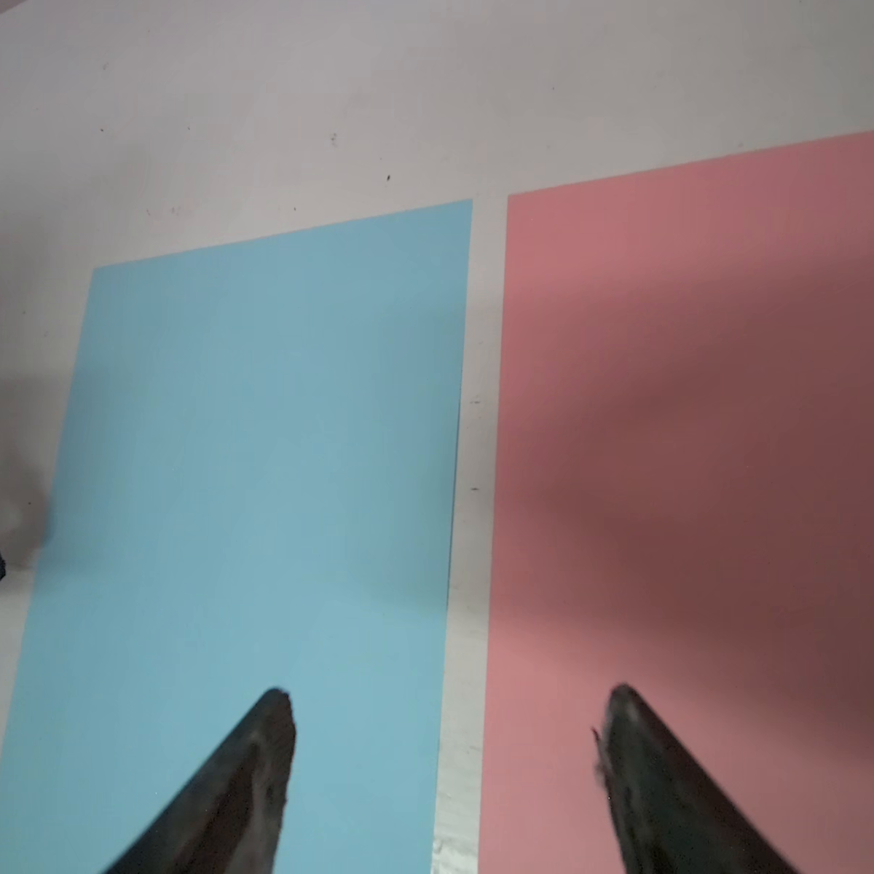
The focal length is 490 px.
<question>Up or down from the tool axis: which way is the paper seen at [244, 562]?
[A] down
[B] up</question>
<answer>A</answer>
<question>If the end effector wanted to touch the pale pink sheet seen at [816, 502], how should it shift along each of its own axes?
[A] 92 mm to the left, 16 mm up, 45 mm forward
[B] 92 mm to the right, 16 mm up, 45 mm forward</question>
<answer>B</answer>
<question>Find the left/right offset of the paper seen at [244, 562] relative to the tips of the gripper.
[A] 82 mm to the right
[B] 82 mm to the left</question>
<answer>B</answer>
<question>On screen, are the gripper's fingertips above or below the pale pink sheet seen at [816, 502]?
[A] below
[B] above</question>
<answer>A</answer>
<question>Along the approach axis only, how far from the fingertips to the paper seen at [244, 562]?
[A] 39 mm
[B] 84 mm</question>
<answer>B</answer>
